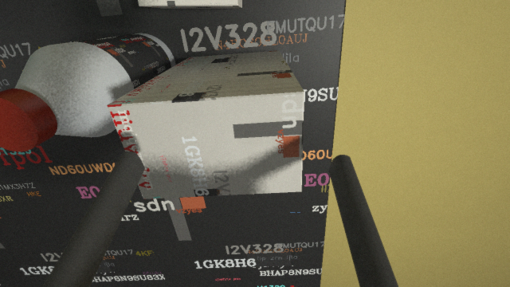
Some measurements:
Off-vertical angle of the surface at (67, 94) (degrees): 30 degrees
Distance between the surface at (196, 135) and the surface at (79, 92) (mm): 79 mm
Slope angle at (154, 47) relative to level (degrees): 90 degrees
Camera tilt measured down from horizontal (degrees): 62 degrees
